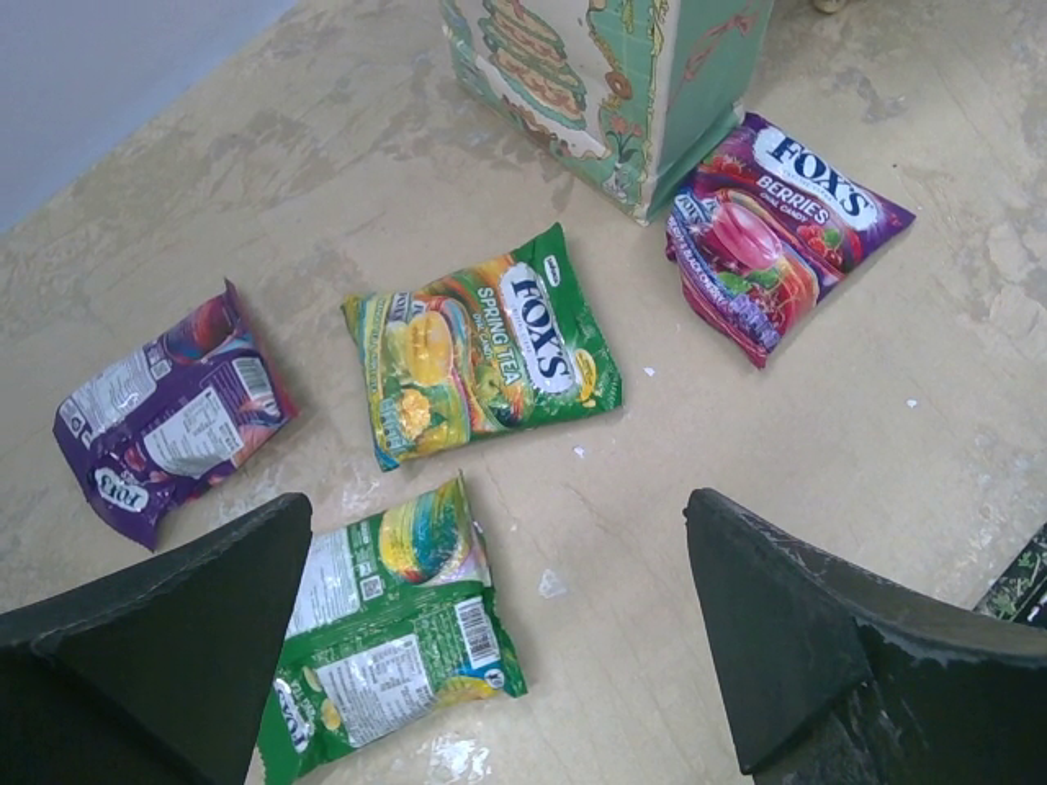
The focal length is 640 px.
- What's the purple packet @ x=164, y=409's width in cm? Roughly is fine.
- roughly 15 cm
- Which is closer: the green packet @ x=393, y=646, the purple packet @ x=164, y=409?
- That would be the green packet.
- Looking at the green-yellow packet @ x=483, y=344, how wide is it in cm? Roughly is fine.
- Something like 15 cm.
